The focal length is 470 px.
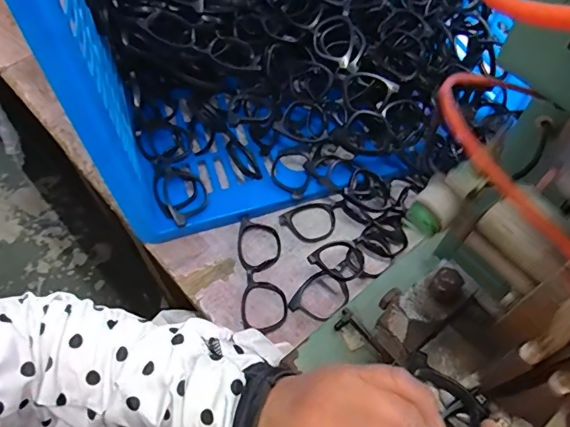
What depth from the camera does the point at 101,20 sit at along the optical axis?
521mm

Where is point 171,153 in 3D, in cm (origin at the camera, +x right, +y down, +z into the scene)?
(-13.3, -7.1, 55.8)

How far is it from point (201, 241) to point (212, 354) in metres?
0.247

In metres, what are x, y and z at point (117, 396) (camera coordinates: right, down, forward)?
(-0.105, 0.115, 0.299)

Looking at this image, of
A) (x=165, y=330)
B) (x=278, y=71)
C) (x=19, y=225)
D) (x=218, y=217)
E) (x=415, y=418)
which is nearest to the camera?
(x=415, y=418)

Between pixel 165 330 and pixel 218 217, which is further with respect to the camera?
pixel 218 217

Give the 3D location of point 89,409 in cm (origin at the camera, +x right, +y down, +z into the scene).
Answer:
(-12.8, 12.8, 31.2)

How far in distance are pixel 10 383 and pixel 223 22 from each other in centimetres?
45.2

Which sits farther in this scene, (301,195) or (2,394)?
(301,195)

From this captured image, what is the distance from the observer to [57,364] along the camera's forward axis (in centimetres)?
30.8

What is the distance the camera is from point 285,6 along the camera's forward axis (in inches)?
23.13

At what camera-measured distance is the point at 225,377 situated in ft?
0.954

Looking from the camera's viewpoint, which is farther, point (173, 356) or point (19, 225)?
point (19, 225)

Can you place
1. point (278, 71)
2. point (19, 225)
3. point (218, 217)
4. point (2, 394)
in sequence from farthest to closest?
point (19, 225), point (278, 71), point (218, 217), point (2, 394)

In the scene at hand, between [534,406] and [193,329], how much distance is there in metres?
0.222

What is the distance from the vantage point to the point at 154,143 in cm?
56.8

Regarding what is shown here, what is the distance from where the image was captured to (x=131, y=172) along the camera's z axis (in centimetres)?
47.3

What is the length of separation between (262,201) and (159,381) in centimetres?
27.6

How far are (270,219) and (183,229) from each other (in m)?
0.099

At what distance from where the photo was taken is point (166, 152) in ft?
1.820

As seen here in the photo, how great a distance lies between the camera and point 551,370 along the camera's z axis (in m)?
0.201

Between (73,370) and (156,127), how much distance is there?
0.346m

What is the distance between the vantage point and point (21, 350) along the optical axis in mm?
302
